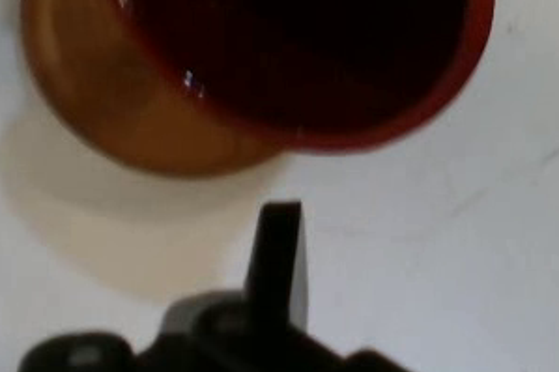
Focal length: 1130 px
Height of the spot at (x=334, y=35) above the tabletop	18 cm
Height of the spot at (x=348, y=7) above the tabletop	18 cm
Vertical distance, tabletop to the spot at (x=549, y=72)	0 cm
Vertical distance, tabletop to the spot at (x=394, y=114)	23 cm
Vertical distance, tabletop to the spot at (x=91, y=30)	2 cm
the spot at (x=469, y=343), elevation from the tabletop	0 cm
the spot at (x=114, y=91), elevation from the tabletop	2 cm
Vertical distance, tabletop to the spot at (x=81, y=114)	2 cm
